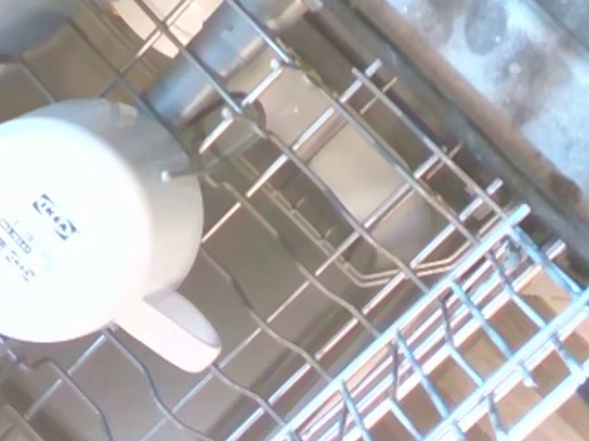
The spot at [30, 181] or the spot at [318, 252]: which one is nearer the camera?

spot at [30, 181]

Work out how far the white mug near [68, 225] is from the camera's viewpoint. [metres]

0.424

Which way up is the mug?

Upside down

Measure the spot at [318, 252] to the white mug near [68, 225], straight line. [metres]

0.145

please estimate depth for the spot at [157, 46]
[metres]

0.528

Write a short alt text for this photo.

A white mug sits upside down on a metal dishwasher rack.

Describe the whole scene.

The view looks down at a wire rack that seems to be in a dishwasher. A white mug with dark printing on its base is on the left, with its handle pointing towards the lower right. The rest of the rack in view is mostly empty, and a wooden surface shows through at the lower right.

